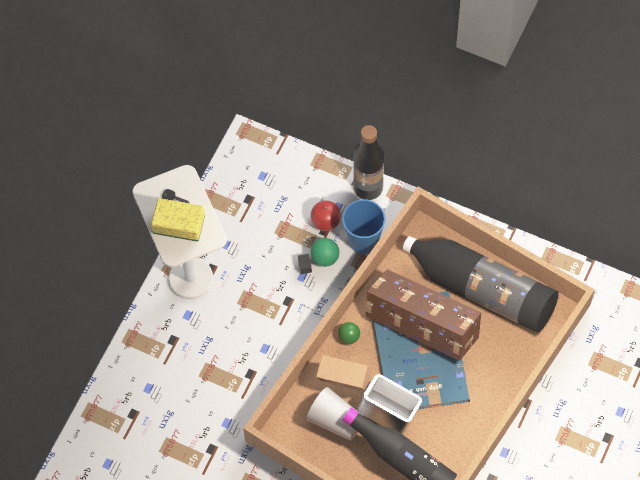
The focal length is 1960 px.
1. Tell me the distance from the viewpoint to the bottle near (398, 450).
Options: 25.2 m | 13.2 m | 6.9 m | 3.6 m
3.6 m
2. what is distance of the surface at (297, 300) to the camera
Options: 3.8 m | 33.2 m | 16.2 m | 7.9 m
3.8 m
3. how far away is the box near (344, 373) from the camera in this shot
Options: 3.7 m | 7.8 m
3.7 m
4. Distance between the sponge near (178, 219) and the bottle near (398, 450) please
Options: 1.9 m | 1.3 m | 0.9 m | 0.6 m
0.6 m
5. Along the viewing direction, how far away is the sponge near (178, 219)?
Options: 24.5 m | 3.5 m | 6.7 m | 12.8 m
3.5 m
6. Is the separation between the surface at (431, 187) and the camera under 2.2 m?
Options: No | Yes
No
7. Measure the box near (344, 373) to the surface at (377, 282), straight line.
Options: 0.2 m | 0.3 m
0.2 m
